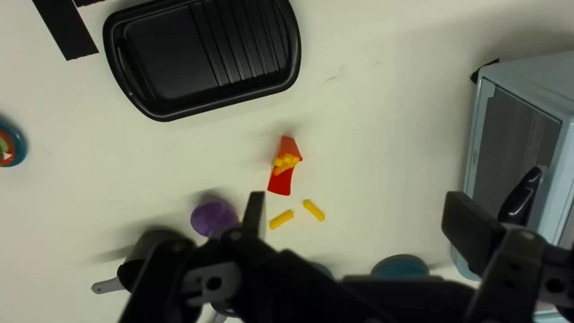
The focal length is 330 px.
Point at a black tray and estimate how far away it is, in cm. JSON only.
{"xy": [204, 54], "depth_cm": 46.2}
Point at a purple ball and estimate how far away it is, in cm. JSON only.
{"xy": [214, 216], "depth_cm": 55.3}
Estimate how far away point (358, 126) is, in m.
0.533
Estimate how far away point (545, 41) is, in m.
0.475
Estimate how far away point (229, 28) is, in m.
0.446
